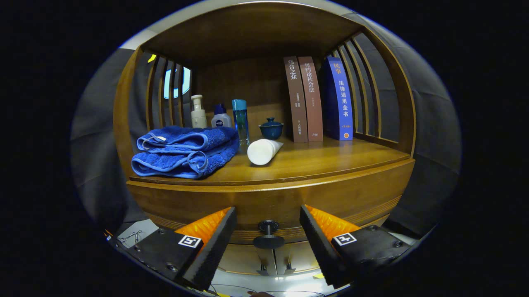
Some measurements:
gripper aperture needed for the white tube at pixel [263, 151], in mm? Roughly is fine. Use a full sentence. The span of the white tube at pixel [263, 151] from edge to edge is 44 mm.
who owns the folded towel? can't tell from the photo
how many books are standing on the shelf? three
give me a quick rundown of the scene A wooden cabinet with an open shelf is in front of the gripper. The shelf holds a folded blue towel on the left, some bottles, a small lidded pot and a white cylinder lying in the middle, and upright books on the right. Below the shelf is a wooden front with a dark knob.
